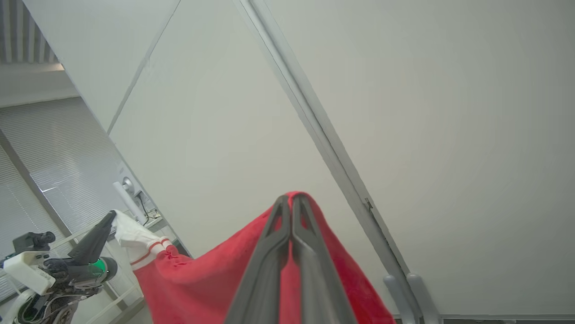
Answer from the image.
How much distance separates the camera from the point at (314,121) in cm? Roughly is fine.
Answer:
60 cm
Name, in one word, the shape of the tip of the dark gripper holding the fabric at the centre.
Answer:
Pointed
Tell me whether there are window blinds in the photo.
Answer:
Yes, there are.
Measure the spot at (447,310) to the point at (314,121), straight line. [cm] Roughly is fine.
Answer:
65 cm
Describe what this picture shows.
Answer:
A gripper pinches a piece of red fabric while another robot arm on the left holds a white part of it, with large pale wall panels and window blinds behind them.
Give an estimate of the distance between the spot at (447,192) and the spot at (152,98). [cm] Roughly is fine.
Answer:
103 cm
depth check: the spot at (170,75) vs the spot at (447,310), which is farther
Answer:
the spot at (170,75)
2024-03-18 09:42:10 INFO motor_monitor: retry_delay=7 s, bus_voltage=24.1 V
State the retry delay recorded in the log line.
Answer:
The retry delay is 7 s.
